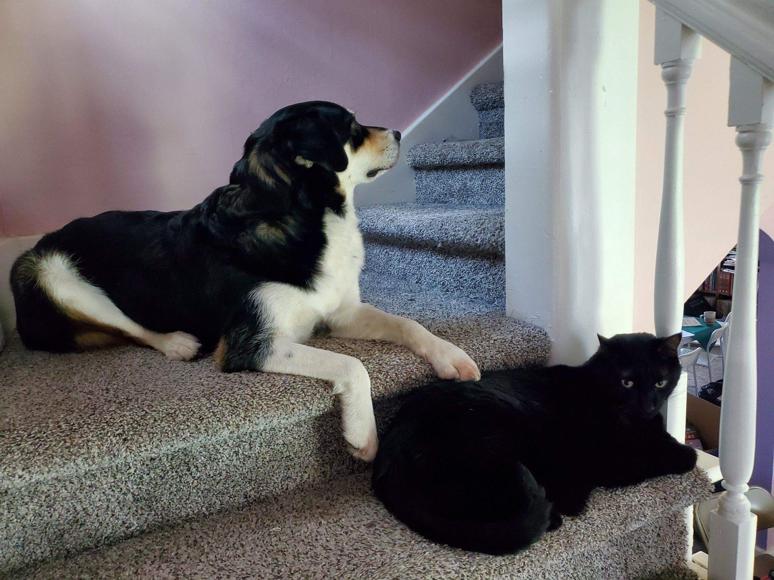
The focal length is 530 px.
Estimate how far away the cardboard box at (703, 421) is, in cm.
295.9
